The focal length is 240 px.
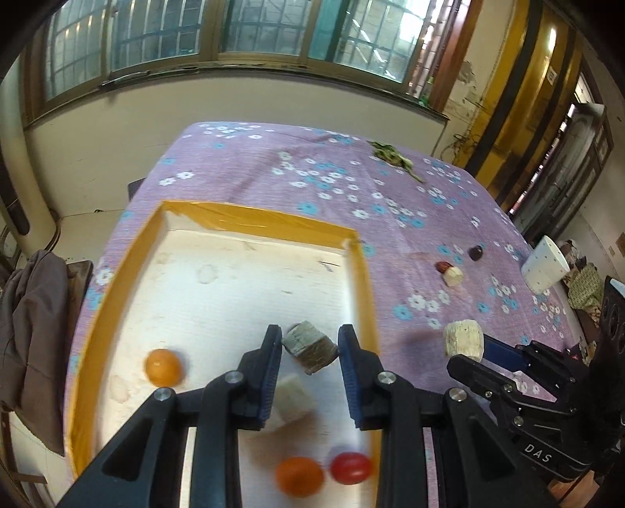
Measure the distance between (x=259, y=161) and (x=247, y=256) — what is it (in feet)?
0.70

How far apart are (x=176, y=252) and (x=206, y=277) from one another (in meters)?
0.05

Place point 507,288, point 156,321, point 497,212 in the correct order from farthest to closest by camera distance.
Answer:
point 497,212
point 507,288
point 156,321

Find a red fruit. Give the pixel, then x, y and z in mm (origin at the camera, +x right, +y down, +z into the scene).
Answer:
[441,266], at (190, -4, 305)

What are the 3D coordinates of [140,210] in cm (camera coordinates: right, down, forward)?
(-23.2, -8.1, 26.6)

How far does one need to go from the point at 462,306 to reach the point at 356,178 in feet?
0.96

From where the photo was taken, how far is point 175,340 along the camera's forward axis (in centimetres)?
18.0

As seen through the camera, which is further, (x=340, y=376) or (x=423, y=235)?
(x=423, y=235)

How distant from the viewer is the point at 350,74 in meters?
0.95

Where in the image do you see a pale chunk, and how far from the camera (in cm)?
(291, 401), 15.1 cm

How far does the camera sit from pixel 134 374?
0.15m

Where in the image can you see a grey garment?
(35, 336)

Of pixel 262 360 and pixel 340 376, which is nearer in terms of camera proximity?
pixel 262 360

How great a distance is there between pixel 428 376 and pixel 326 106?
1226 millimetres

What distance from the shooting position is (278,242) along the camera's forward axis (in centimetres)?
27.6

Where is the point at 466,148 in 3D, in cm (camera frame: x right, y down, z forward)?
(105.3, -80.5, 119.5)

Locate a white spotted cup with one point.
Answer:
(545, 265)

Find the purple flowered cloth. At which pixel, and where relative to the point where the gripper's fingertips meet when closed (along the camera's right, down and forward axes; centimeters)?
[320, 183], offset (2.1, -17.9, 25.8)

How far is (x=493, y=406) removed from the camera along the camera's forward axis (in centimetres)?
10.1

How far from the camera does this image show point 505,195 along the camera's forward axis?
44.65 inches

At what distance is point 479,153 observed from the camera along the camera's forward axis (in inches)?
43.79

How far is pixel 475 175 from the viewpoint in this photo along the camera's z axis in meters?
1.19

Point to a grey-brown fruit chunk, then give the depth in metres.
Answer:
(309,347), 0.105 metres
